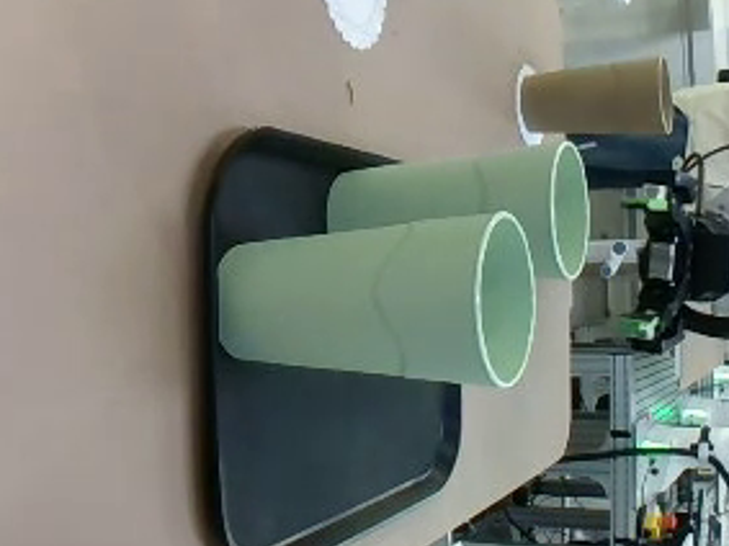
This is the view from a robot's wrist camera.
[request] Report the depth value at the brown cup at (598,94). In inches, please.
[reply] 37.9in
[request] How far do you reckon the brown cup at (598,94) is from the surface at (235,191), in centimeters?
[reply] 56.6cm
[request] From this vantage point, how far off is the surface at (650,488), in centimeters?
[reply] 210.6cm
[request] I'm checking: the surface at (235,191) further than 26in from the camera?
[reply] no
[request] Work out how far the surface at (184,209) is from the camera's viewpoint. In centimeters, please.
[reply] 48.6cm
